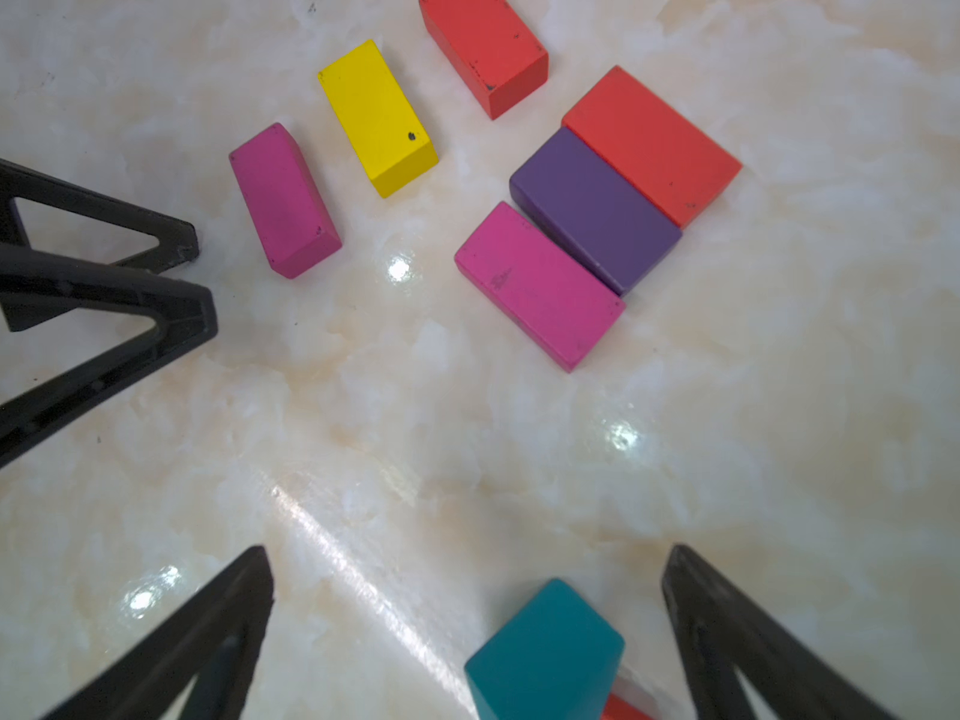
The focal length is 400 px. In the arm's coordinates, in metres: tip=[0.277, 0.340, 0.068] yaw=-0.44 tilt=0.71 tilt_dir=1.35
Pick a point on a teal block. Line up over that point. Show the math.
Teal block: pixel (542, 673)
Spot straight below the gripper: (496, 528)
Offset right in the image ≈ 0.015 m
Offset up in the image ≈ -0.033 m
Image right, in the arm's axes = (cos(yaw), sin(yaw)) = (cos(-0.44), sin(-0.44)) = (0.905, -0.426)
Image up, in the arm's axes = (-sin(yaw), cos(yaw)) = (0.426, 0.905)
Move = offset right × image right + offset up × image up = 0.015 × (0.905, -0.426) + (-0.033) × (0.426, 0.905) = (0.000, -0.036) m
New position = tip + move = (0.277, 0.340) + (0.000, -0.036) = (0.277, 0.304) m
Length of the move = √(0.000² + (-0.036)²) = 0.036 m
Lined up before the move (within 0.02 m)? 0.036 ≥ 0.02, so no
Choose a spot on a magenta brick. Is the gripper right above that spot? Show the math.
Magenta brick: pixel (278, 186)
Spot straight below the gripper: (496, 528)
Offset right in the image ≈ -0.090 m
Offset up in the image ≈ 0.129 m
Image right, in the arm's axes = (cos(yaw), sin(yaw)) = (cos(-0.44), sin(-0.44)) = (0.905, -0.426)
Image up, in the arm's axes = (-sin(yaw), cos(yaw)) = (0.426, 0.905)
Move = offset right × image right + offset up × image up = -0.090 × (0.905, -0.426) + 0.129 × (0.426, 0.905) = (-0.026, 0.155) m
New position = tip + move = (0.277, 0.340) + (-0.026, 0.155) = (0.251, 0.495) m
Length of the move = √((-0.026)² + 0.155²) = 0.157 m
Lined up (within 0.02 m)? 0.157 ≥ 0.02, so no
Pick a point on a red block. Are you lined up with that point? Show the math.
Red block: pixel (626, 123)
Spot straight below the gripper: (496, 528)
Offset right in the image ≈ 0.053 m
Offset up in the image ≈ 0.138 m
Image right, in the arm's axes = (cos(yaw), sin(yaw)) = (cos(-0.44), sin(-0.44)) = (0.905, -0.426)
Image up, in the arm's axes = (-sin(yaw), cos(yaw)) = (0.426, 0.905)
Move = offset right × image right + offset up × image up = 0.053 × (0.905, -0.426) + 0.138 × (0.426, 0.905) = (0.107, 0.102) m
New position = tip + move = (0.277, 0.340) + (0.107, 0.102) = (0.384, 0.442) m
Length of the move = √(0.107² + 0.102²) = 0.148 m
Lined up (within 0.02 m)? 0.148 ≥ 0.02, so no
